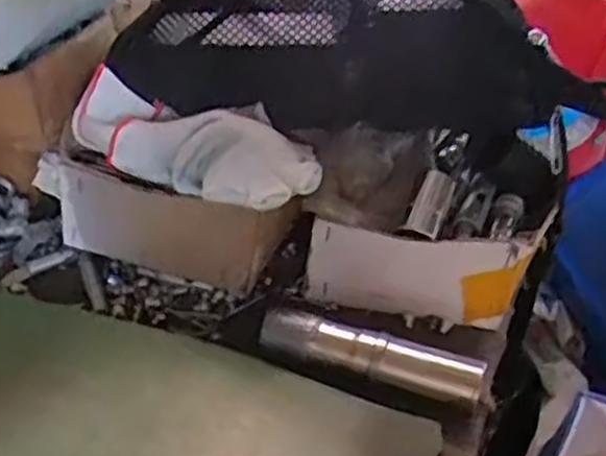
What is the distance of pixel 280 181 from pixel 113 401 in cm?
14.2

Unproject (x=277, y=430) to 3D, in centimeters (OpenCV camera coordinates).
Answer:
(-1.3, 10.2, 39.3)

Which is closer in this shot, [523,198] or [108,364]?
[108,364]

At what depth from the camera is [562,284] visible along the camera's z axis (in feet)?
3.015

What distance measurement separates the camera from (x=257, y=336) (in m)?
0.431

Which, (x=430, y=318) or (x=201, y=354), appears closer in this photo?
(x=201, y=354)

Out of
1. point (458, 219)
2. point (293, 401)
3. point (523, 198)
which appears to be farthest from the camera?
point (523, 198)

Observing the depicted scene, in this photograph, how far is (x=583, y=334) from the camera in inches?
36.63

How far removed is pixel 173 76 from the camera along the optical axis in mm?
491

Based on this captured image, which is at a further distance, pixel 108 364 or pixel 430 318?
pixel 430 318

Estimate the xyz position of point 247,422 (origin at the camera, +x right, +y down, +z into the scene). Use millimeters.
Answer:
(-28, 98, 394)

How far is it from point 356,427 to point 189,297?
132 millimetres

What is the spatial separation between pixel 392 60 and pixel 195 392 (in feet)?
0.769

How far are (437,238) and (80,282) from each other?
0.706 ft

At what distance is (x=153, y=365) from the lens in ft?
1.337

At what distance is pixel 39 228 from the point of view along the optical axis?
0.489 meters

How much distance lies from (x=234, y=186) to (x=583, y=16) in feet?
1.810

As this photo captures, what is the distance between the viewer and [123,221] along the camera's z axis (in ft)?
1.490

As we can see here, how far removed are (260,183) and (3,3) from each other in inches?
6.59

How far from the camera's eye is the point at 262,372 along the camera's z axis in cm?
41.5

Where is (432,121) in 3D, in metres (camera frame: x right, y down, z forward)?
(0.085, -0.070, 0.518)

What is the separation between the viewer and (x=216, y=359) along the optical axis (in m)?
0.418

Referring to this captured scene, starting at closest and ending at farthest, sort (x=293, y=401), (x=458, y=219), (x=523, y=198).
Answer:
(x=293, y=401), (x=458, y=219), (x=523, y=198)
